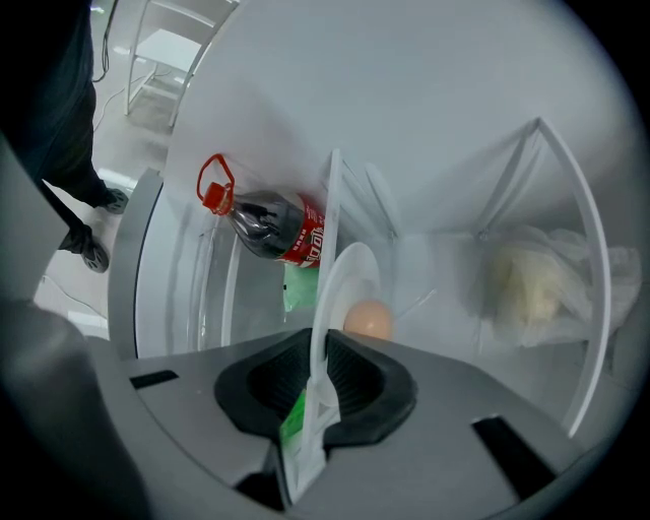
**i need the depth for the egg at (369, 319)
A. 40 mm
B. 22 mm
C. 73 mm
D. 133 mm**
D

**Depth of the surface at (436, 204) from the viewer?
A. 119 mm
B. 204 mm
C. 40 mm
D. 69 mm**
B

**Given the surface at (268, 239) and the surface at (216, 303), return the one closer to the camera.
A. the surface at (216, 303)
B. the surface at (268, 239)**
B

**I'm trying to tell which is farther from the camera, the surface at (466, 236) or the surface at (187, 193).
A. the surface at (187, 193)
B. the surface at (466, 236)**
B

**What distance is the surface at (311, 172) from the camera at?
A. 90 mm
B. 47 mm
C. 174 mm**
C

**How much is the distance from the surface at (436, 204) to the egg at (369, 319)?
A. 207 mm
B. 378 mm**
A

